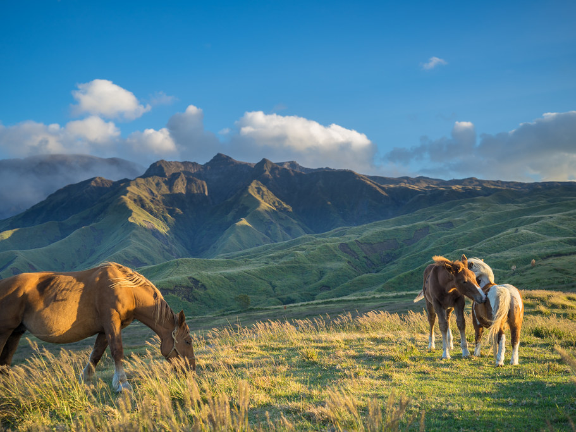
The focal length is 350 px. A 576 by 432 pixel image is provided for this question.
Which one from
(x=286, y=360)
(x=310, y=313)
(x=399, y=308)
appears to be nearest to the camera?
(x=286, y=360)

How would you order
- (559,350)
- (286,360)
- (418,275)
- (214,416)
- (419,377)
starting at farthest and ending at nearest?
(418,275), (286,360), (419,377), (559,350), (214,416)

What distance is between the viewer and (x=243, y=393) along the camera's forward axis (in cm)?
383

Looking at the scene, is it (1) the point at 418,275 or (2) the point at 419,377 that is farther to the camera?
(1) the point at 418,275

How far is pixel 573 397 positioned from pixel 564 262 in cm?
5881

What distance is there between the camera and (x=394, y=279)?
78.2 meters

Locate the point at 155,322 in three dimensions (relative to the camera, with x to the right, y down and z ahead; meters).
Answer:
(-3.20, 2.57, 8.33)

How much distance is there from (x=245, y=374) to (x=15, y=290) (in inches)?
215

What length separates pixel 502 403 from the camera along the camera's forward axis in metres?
5.97

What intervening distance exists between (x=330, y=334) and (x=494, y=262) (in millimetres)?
63542

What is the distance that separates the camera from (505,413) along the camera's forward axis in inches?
215

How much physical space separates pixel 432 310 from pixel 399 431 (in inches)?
266

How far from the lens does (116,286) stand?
26.2 feet

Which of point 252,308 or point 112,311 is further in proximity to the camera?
point 252,308

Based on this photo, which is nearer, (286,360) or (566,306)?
(286,360)

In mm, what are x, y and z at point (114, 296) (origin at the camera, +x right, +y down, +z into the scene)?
(-3974, 1857, 7909)

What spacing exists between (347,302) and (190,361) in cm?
4512

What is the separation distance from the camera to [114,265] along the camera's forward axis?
8.66 m

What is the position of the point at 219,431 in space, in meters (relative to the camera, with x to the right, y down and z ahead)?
(-0.75, 2.37, 3.81)

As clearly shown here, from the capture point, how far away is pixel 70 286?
25.9 ft

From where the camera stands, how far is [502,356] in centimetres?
854

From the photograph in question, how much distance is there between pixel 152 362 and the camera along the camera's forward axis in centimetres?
768

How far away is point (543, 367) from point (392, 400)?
6969mm
